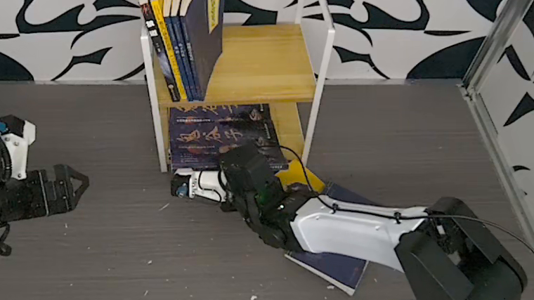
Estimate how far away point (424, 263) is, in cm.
51.1
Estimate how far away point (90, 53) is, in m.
1.221
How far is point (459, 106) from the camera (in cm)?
123.7
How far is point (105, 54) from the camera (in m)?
1.228
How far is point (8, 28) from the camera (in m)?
1.171
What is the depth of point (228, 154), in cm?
76.7
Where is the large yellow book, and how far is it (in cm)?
(158, 5), 77.8 cm
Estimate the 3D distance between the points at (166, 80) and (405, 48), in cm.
63.7
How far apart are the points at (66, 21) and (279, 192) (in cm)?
65.3
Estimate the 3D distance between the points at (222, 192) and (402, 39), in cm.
62.9
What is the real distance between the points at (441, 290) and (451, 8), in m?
0.834
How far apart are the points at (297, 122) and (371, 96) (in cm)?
25.1
